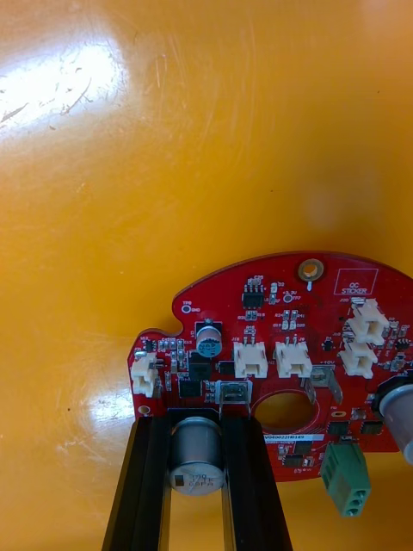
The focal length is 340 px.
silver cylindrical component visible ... Y
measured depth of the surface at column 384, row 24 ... 77 mm
